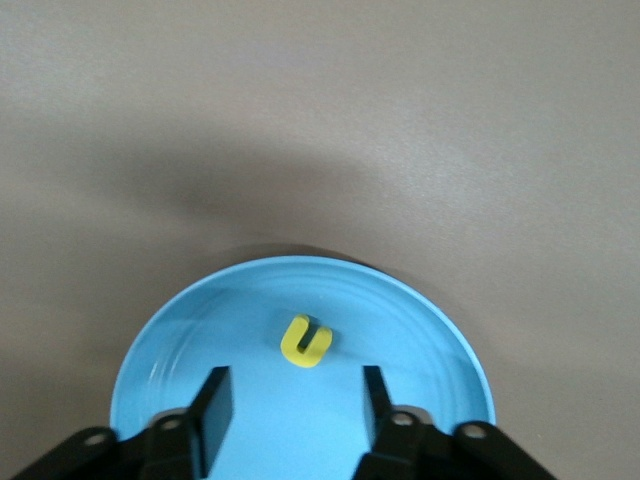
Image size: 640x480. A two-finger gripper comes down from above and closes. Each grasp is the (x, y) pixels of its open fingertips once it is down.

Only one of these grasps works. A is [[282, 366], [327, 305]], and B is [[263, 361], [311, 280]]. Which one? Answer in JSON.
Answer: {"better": "A", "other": "blocked"}

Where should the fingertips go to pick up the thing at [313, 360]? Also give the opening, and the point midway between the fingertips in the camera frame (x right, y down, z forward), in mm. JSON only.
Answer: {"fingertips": [[267, 319], [343, 358]], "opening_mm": 45, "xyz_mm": [-9, 51, 202]}

